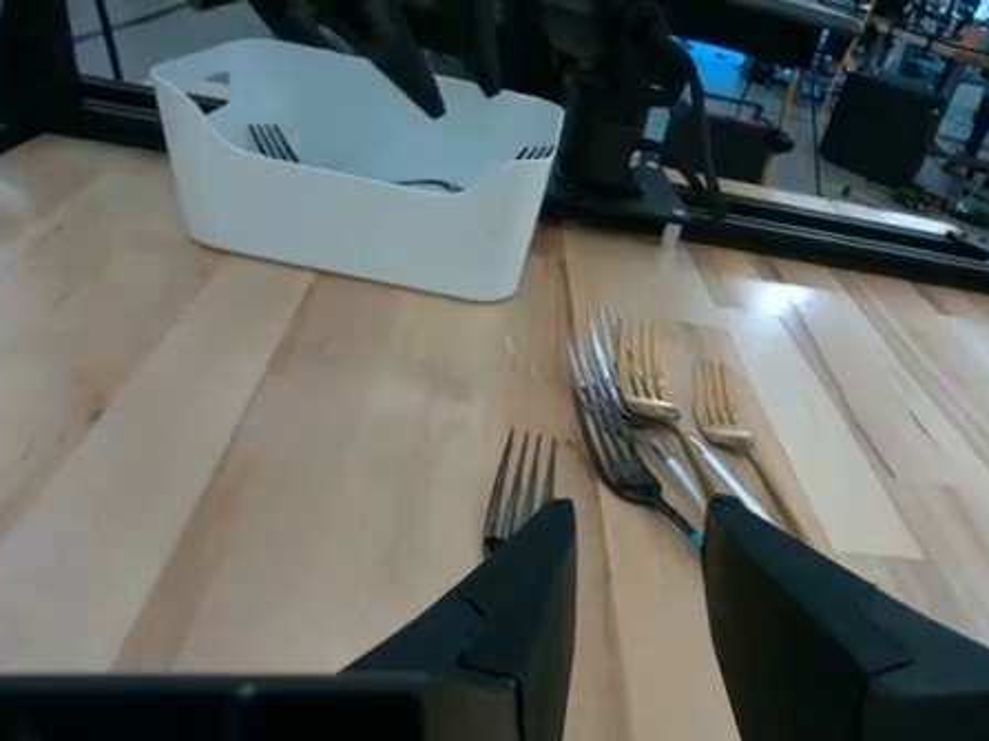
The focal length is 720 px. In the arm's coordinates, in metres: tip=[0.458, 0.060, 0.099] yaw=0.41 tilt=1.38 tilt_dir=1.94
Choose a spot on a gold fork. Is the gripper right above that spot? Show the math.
Gold fork: pixel (713, 394)
Where the gripper would land: below the image
Error right in the image ≈ 0.077 m
Error up in the image ≈ 0.225 m
Image right, in the arm's axes = (cos(yaw), sin(yaw)) = (cos(0.41), sin(0.41)) = (0.917, 0.399)
Image up, in the arm's axes = (-sin(yaw), cos(yaw)) = (-0.399, 0.917)
Move = error right * image right + error up * image up = 0.077 * (0.917, 0.399) + 0.225 * (-0.399, 0.917) = (-0.019, 0.237) m
Target = tip + move = (0.458, 0.060) + (-0.019, 0.237) = (0.439, 0.297) m
Length of the move = sqrt((-0.019)^2 + 0.237^2) = 0.238 m
Lined up (within 0.02 m)? 0.238 >= 0.02, so no
